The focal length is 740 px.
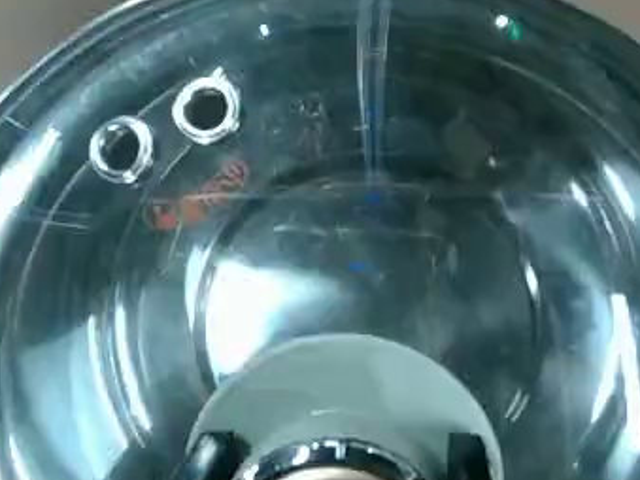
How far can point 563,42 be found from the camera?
0.635 feet

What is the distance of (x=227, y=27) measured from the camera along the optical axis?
204 millimetres

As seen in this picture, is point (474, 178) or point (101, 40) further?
point (474, 178)

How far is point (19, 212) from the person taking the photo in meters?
0.209

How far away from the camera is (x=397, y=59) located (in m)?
0.211

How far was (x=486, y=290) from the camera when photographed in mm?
238

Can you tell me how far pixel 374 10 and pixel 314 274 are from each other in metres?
0.092

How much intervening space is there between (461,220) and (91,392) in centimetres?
12.9

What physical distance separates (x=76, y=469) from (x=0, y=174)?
91 millimetres

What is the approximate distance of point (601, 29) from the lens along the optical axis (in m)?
0.187

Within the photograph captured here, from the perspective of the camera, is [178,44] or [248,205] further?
[248,205]

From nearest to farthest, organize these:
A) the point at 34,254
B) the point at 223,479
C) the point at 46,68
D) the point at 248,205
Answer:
the point at 223,479 → the point at 46,68 → the point at 34,254 → the point at 248,205

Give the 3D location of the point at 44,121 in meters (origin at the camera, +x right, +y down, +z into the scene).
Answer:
(-0.073, -0.031, 0.201)

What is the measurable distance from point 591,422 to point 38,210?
17.5 cm

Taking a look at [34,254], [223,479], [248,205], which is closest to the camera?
[223,479]

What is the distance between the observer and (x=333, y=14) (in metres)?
0.203

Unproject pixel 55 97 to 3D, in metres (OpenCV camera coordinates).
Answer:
(-0.069, -0.038, 0.199)

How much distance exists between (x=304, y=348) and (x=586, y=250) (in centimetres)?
10.3

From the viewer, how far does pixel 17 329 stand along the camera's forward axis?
0.720 ft

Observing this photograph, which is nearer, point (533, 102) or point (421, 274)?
point (533, 102)

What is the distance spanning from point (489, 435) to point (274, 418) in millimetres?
47

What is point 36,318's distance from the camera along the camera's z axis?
22.3 cm

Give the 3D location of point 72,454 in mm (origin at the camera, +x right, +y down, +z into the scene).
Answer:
(-74, 65, 229)
